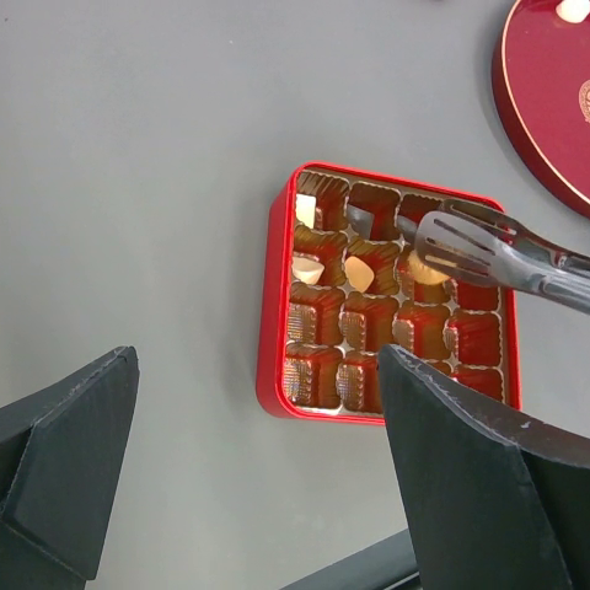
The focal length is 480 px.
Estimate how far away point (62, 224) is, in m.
0.351
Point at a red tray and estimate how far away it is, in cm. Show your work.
Position in the image: (325, 331)
Opposite edges: (264, 287), (514, 306)
Size in the image = √((514 - 264)² + (306 - 287)²) = 251 px
True size ≈ 19.3 cm
Distance from the camera = focal length × true size / size in the image = 480 × 19.3 / 251 = 36.9 cm
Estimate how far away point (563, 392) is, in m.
0.426
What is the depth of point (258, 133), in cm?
40.9
